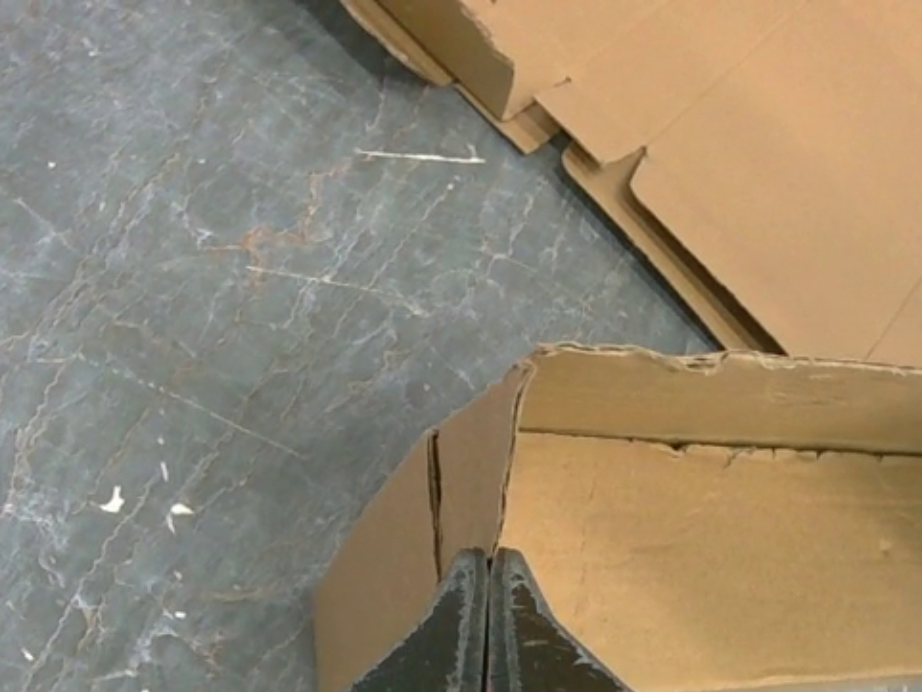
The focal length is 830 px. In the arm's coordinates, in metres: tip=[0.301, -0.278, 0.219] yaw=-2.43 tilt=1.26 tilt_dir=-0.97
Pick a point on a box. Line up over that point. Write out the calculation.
Box: at (794, 522)
Going straight down, the gripper lands at: (331, 680)
Offset right in the picture ≈ 0.091 m
Offset up in the picture ≈ 0.024 m
Picture right, in the arm's axes = (cos(yaw), sin(yaw)) = (cos(-2.43), sin(-2.43)) = (-0.757, -0.653)
Picture up, in the arm's axes = (-sin(yaw), cos(yaw)) = (0.653, -0.757)
Move = offset right × picture right + offset up × picture up = 0.091 × (-0.757, -0.653) + 0.024 × (0.653, -0.757) = (-0.053, -0.078) m
New position = tip + move = (0.301, -0.278) + (-0.053, -0.078) = (0.248, -0.356) m
Distance to move = √((-0.053)² + (-0.078)²) = 0.094 m
Lined up before moving (within 0.02 m)? 0.094 ≥ 0.02, so no
